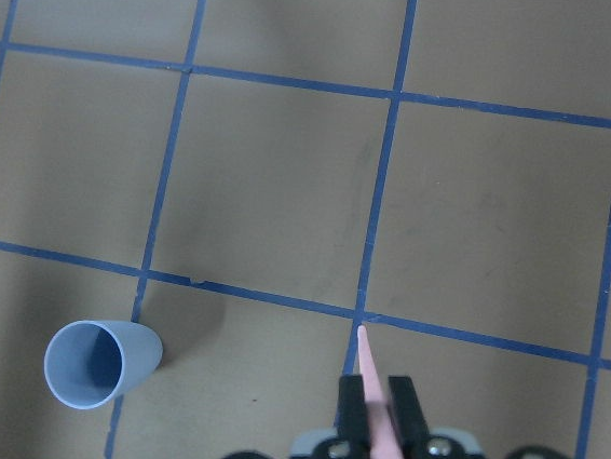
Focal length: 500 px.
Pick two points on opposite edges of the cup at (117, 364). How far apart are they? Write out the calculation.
Real size ~ 10.5 cm
Opposite edges: (44, 364), (158, 364)
Apparent size = 158 - 44 = 114 px
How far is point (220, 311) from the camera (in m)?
0.549
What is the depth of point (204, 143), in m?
0.567
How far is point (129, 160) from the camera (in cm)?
57.8
